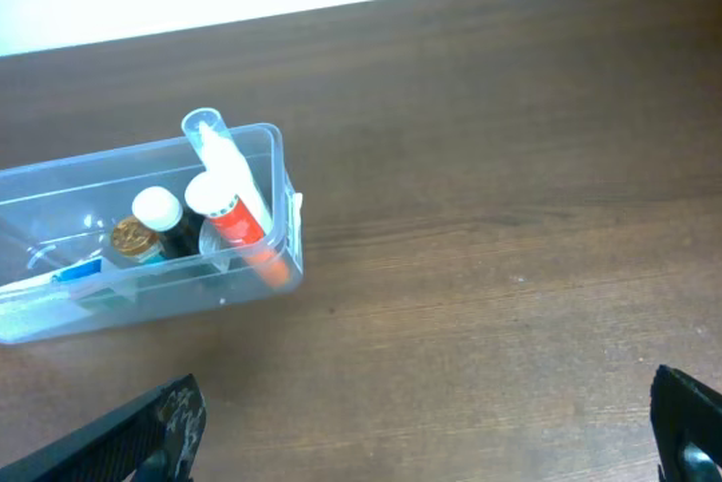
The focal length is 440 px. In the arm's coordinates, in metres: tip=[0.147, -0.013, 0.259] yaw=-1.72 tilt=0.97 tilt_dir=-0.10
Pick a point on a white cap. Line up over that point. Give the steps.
White cap: pixel (155, 206)
Spot straight below the gripper: (435, 471)
Gap right in the image ≈ -0.205 m
Gap up in the image ≈ 0.169 m
Image right, in the arm's axes = (cos(yaw), sin(yaw)) = (cos(-1.72), sin(-1.72)) = (-0.149, -0.989)
Image up, in the arm's axes = (-sin(yaw), cos(yaw)) = (0.989, -0.149)
Move = gap right * image right + gap up * image up = -0.205 * (-0.149, -0.989) + 0.169 * (0.989, -0.149) = (0.198, 0.178) m
New position = tip + move = (0.147, -0.013) + (0.198, 0.178) = (0.345, 0.165) m
Distance to move = sqrt(0.198^2 + 0.178^2) = 0.266 m
Lined up before the move (within 0.02 m)? 0.266 >= 0.02, so no
